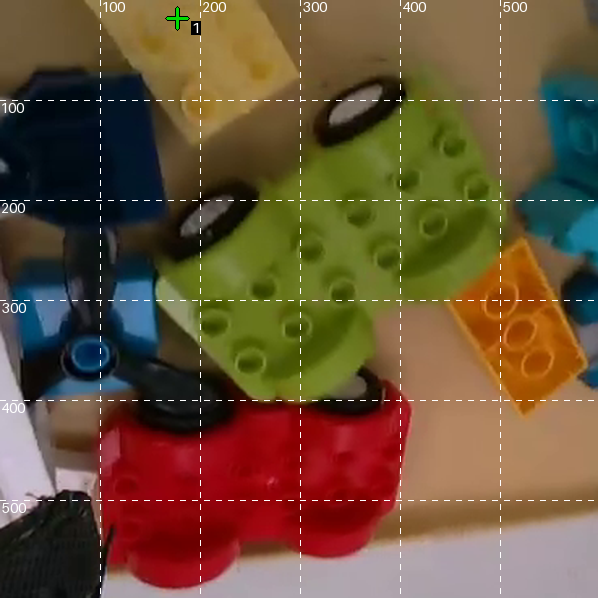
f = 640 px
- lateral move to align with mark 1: 49 mm left
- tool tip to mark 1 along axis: 84 mm
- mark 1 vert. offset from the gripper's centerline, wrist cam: 68 mm up
